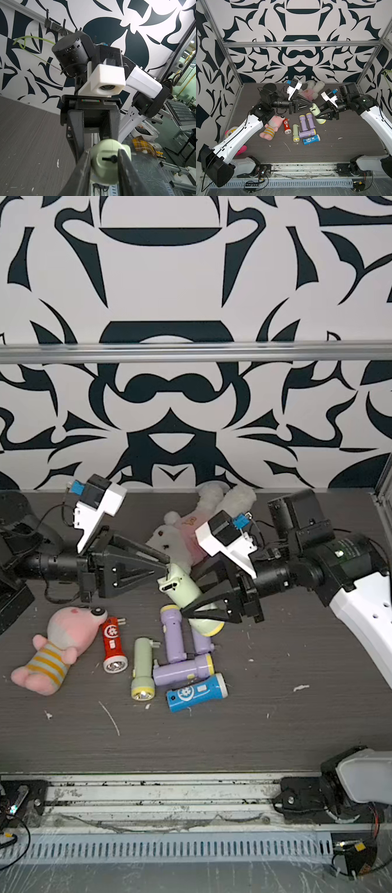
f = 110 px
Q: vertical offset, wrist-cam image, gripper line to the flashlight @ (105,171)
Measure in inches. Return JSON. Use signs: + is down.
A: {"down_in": 0.3}
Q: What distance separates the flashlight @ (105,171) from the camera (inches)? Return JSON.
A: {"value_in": 3.7}
